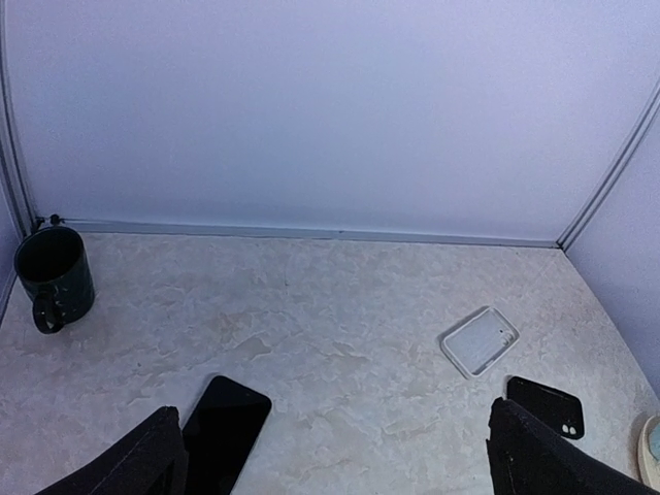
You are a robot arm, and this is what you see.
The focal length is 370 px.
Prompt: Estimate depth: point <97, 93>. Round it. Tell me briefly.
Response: About 37 cm from the camera.

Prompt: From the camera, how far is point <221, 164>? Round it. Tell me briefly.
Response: Estimated at 49 cm.

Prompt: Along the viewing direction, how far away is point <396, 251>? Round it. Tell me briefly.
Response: Maybe 62 cm.

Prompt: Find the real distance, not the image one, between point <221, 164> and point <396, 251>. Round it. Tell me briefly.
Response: About 32 cm, straight-line.

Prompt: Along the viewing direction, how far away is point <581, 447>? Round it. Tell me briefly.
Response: 40 cm.

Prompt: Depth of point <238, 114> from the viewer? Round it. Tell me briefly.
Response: 45 cm or so.

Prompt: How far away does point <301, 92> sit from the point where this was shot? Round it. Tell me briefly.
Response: It's 44 cm away.

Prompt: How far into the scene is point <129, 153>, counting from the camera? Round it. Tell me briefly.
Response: That's 44 cm.

